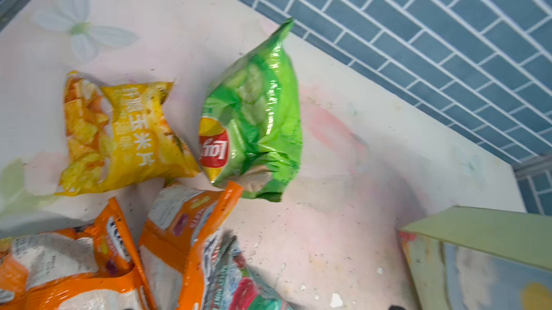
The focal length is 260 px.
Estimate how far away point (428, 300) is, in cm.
37.0
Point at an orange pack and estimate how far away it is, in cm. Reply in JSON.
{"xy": [181, 239], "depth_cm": 20.6}
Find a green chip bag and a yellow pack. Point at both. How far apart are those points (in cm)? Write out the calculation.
Green chip bag: at (251, 127), depth ≈ 27.8 cm
Yellow pack: at (126, 148), depth ≈ 26.3 cm
Difference in the image plane ≈ 12.6 cm
Depth difference = 27.8 - 26.3 = 1.5 cm
Distance = √(difference in the image plane² + depth difference²) = √(12.6² + 1.5²) = 12.7 cm
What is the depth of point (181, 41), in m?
0.400
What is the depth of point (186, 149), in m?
0.305
